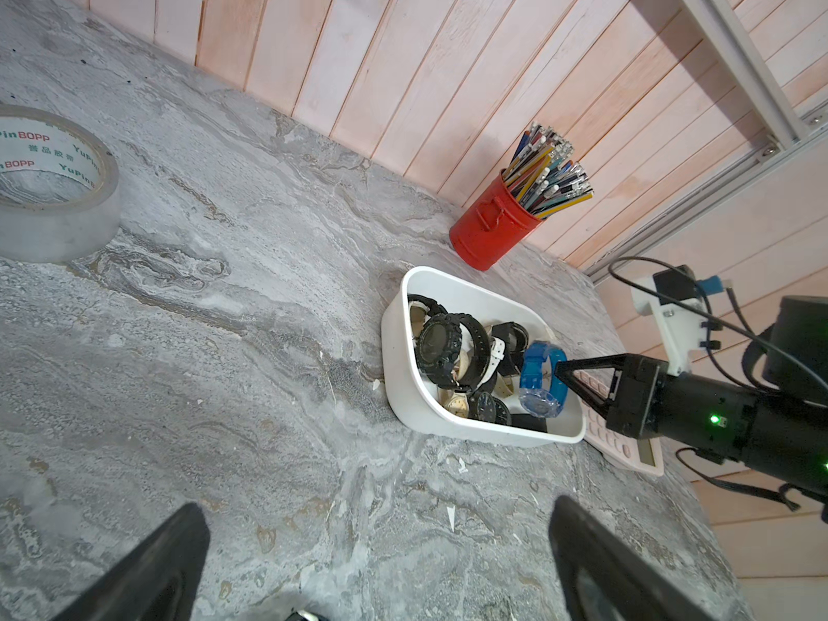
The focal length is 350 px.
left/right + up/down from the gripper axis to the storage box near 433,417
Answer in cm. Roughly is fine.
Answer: It's 5 centimeters right and 12 centimeters down.
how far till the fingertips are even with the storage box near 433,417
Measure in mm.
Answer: Estimated 165 millimeters.
